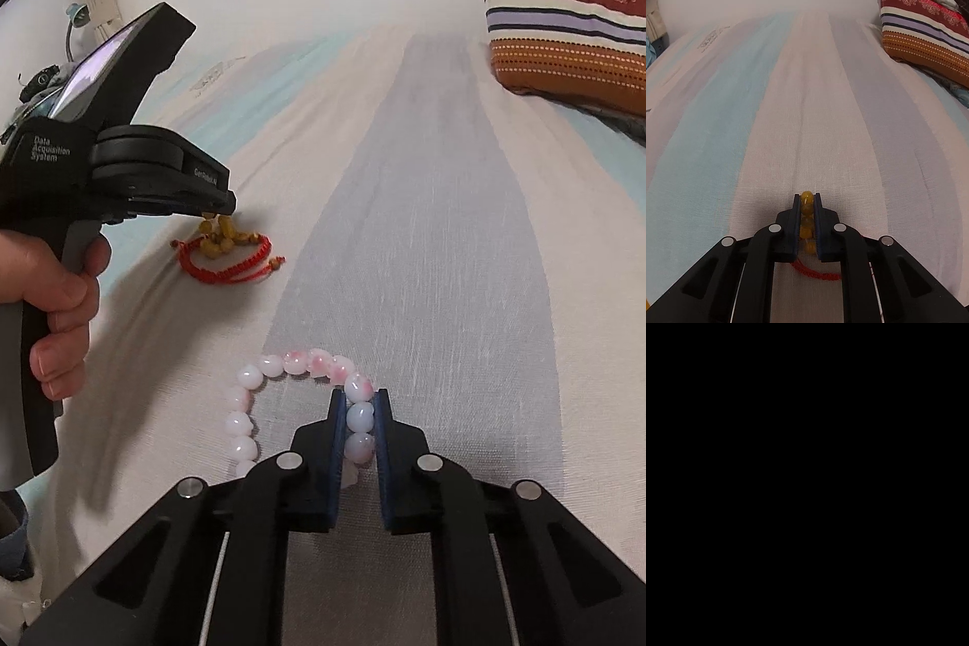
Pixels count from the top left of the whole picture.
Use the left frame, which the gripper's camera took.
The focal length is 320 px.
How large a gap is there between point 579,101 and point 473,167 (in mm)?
429

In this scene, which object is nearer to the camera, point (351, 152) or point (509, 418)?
point (509, 418)

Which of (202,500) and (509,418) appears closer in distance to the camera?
(202,500)

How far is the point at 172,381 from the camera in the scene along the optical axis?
0.16 metres

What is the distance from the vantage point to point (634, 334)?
12.0 cm

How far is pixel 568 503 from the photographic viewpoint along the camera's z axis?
8.9 centimetres

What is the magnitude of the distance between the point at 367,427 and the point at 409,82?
0.55 metres

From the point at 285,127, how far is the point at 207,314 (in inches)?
11.37

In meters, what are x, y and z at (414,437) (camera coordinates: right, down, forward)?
(0.028, 0.035, 0.091)

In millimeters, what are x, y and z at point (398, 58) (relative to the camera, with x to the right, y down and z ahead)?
(138, -570, 498)

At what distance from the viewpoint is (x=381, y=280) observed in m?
0.17

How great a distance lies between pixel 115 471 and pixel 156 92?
1.06 metres

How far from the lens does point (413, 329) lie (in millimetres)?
151

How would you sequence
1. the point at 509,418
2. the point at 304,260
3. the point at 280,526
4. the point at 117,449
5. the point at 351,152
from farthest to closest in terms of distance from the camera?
1. the point at 351,152
2. the point at 304,260
3. the point at 117,449
4. the point at 509,418
5. the point at 280,526

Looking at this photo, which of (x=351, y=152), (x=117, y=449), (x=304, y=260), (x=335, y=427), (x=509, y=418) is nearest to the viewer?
(x=335, y=427)

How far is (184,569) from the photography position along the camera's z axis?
4.5 centimetres

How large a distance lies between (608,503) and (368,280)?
0.17m

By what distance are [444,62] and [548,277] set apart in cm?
61.5

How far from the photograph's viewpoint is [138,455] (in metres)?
0.14

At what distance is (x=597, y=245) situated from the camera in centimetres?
16.1

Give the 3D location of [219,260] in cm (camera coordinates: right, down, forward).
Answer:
(-6.9, -4.1, 20.3)

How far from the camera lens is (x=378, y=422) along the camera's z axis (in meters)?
0.10
